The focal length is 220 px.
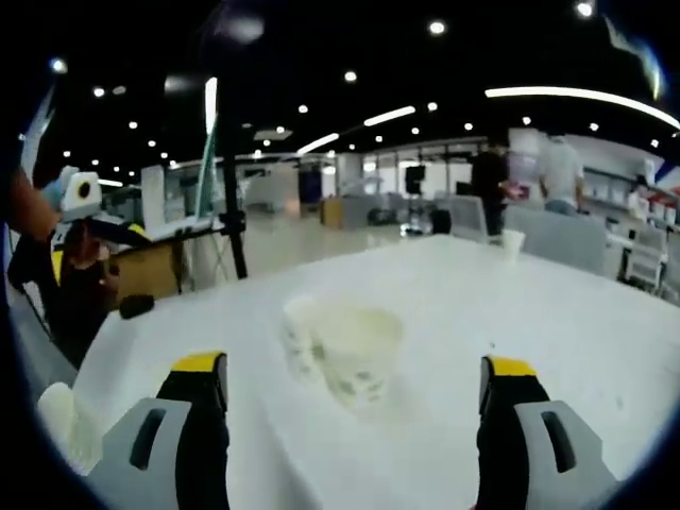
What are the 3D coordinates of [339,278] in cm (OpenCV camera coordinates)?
(-2.5, 4.6, 50.2)

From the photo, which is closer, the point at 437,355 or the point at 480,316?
the point at 437,355

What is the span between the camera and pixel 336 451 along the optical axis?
5.29 inches

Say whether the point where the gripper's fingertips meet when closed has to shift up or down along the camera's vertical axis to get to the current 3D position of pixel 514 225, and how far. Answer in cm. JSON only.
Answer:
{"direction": "up", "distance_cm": 18.1}

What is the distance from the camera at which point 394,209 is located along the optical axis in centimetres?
573.3

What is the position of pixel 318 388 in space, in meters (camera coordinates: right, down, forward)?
(-0.034, 0.137, 0.207)

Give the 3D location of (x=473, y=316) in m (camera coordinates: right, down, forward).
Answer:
(0.201, 0.095, 0.322)

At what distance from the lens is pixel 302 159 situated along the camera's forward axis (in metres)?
5.542

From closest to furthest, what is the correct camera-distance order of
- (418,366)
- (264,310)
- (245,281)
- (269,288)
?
(418,366)
(264,310)
(269,288)
(245,281)

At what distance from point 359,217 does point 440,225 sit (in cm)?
208.9

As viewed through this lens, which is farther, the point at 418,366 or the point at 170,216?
the point at 170,216

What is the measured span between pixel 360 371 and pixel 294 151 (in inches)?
246.41

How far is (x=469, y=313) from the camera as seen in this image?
332mm

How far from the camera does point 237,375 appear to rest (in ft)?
0.701

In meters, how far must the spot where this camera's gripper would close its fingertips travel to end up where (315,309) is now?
0.098

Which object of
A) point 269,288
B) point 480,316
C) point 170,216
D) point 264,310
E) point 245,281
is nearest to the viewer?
point 480,316

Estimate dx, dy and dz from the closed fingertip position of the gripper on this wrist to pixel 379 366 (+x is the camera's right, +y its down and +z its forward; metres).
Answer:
(0.013, 0.033, 0.042)

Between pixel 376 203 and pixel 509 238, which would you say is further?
pixel 376 203

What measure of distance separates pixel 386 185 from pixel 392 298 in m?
5.656

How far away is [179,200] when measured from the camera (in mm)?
5143

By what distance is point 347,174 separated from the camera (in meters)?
5.691

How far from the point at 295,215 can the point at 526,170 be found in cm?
543.9

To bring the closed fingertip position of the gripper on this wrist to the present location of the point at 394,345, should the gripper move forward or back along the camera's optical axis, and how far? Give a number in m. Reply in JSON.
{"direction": "forward", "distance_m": 0.041}

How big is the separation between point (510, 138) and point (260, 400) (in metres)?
5.358

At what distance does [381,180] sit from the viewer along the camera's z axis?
561.9cm

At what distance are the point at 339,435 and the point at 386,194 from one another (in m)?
5.882

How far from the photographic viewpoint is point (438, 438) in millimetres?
137
